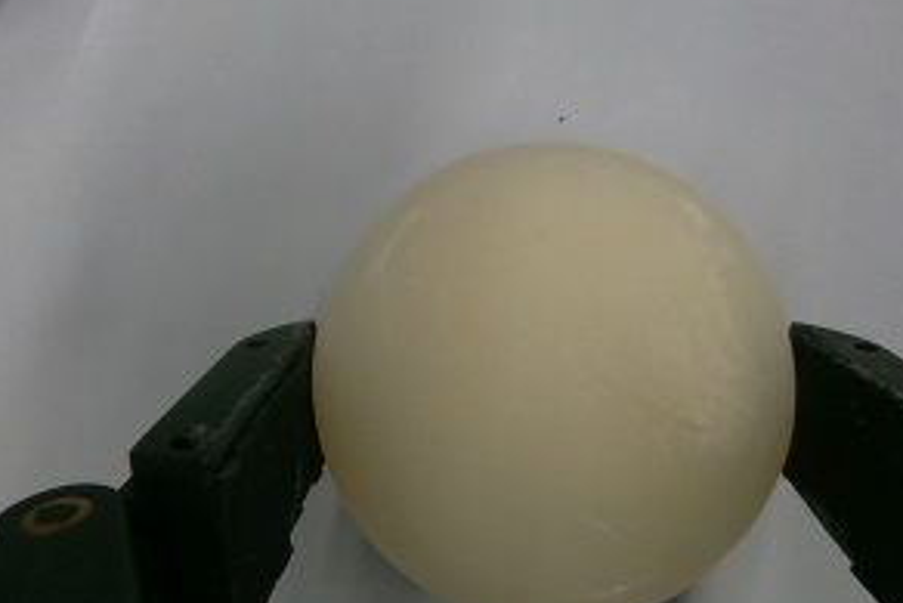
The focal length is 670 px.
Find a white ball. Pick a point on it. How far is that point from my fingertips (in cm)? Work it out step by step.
Where the fingertips would meet: at (552, 360), depth ≈ 11.2 cm
White ball: at (552, 357), depth ≈ 7.6 cm
Forward = object depth − fingertip depth = 7.6 − 11.2 = -3.6 cm
Right of the fingertips ≈ -0.4 cm
Down from the fingertips ≈ -0.3 cm
Total distance = √(forward² + right² + down²) = √((-3.6)² + (-0.4)² + (-0.3)²) = 3.6 cm
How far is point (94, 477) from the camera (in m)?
0.117
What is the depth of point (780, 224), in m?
0.121
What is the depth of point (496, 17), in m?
0.125
